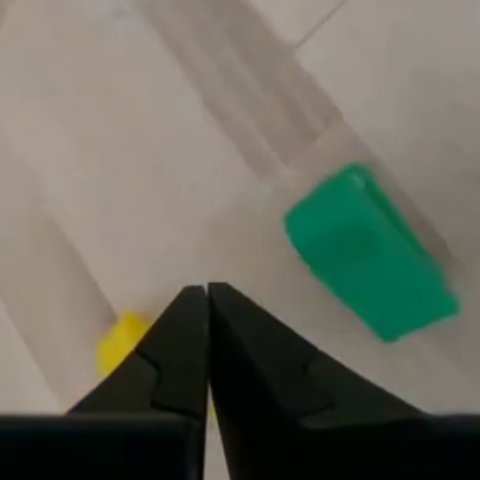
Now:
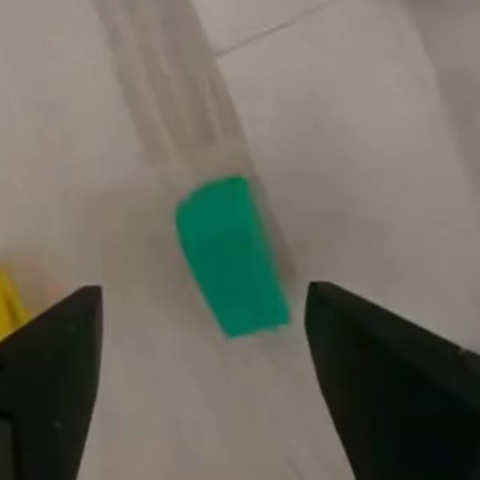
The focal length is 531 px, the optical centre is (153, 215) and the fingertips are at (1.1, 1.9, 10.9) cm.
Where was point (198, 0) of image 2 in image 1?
[258, 2]
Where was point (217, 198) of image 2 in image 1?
[325, 192]
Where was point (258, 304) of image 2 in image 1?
[413, 299]
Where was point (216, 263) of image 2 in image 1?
[342, 261]
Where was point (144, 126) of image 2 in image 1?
[244, 144]
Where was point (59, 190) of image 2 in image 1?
[181, 228]
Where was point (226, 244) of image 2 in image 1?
[346, 238]
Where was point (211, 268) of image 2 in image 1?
[339, 268]
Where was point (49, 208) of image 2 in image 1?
[177, 247]
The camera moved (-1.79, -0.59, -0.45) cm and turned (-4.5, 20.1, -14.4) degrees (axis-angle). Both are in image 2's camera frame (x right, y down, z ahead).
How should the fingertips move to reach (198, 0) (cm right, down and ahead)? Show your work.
Same point in image 1: (258, 2)
Lens distortion: small
With the camera's turn undone = (258, 2) rotated by (4.5, -20.1, 14.4) degrees = (128, -32)
Parallax in x = 128 - 198 = -70 px
Pixels from centre = 128 - 153 = -25 px
Depth = (focal length · move right - pixels from centre · move ahead) / parallax = (531 · (-1.79) - (-25) · (-0.45)) / (-70) = (-950.49 - 11.25) / (-70) = -961.74 / (-70) = 13.7 cm
Right of the camera = (x - centre x) · depth / focal length = (198 - 153) · 13.7 / 531 = 1.2 cm
Down from the camera = (y - centre y) · depth / focal length = (0 - 215) · 13.7 / 531 = -5.5 cm
Offset = (right, down, depth) - fingertips = (1.2, -5.5, 13.7) - (1.1, 1.9, 10.9) = (0.1, -7.4, 2.8) cm
If I closed now, would that point be between the fingertips? no
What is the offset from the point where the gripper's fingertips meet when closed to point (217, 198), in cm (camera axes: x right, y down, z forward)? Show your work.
Same point in image 1: (325, 192)
Lens distortion: small
With the camera's turn undone = (325, 192) rotated by (4.5, -20.1, 14.4) degrees = (141, 171)
Parallax in x = 141 - 217 = -76 px
Pixels from centre = 141 - 153 = -12 px
Depth = (focal length · move right - pixels from centre · move ahead) / parallax = (531 · (-1.79) - (-12) · (-0.45)) / (-76) = (-950.49 - 5.4) / (-76) = -955.89 / (-76) = 12.6 cm
Right of the camera = (x - centre x) · depth / focal length = (217 - 153) · 12.6 / 531 = 1.5 cm
Down from the camera = (y - centre y) · depth / focal length = (198 - 215) · 12.6 / 531 = -0.4 cm
Offset = (right, down, depth) - fingertips = (1.5, -0.4, 12.6) - (1.1, 1.9, 10.9) = (0.4, -2.3, 1.7) cm
If I closed now, would that point be between the fingertips? no
